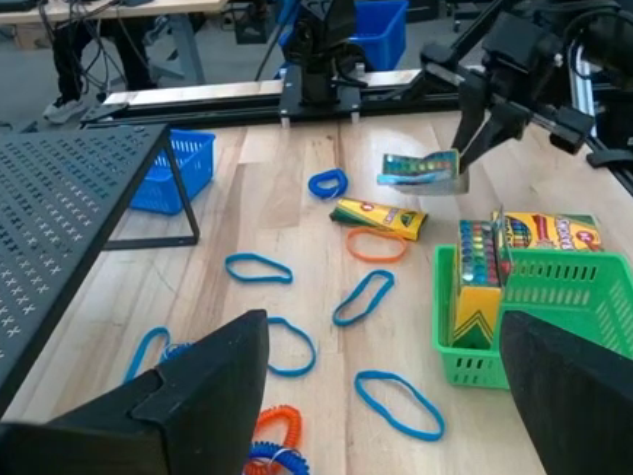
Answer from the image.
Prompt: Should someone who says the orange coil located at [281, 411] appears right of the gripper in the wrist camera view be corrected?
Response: yes

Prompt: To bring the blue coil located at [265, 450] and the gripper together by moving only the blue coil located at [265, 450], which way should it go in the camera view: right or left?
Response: right

